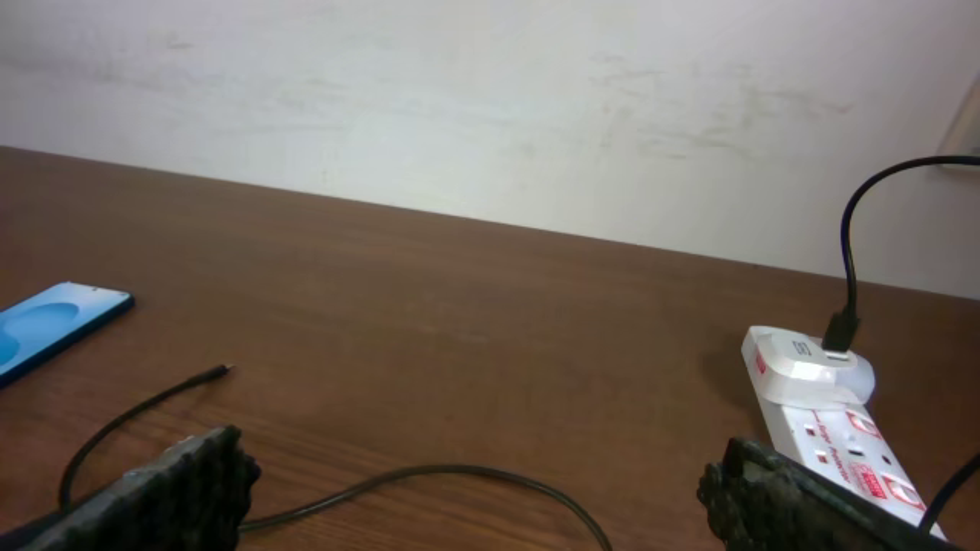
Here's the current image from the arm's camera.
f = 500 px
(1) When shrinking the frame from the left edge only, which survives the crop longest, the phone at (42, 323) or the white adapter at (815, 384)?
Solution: The white adapter.
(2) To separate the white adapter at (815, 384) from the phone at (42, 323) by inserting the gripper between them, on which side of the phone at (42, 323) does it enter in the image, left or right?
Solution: Right.
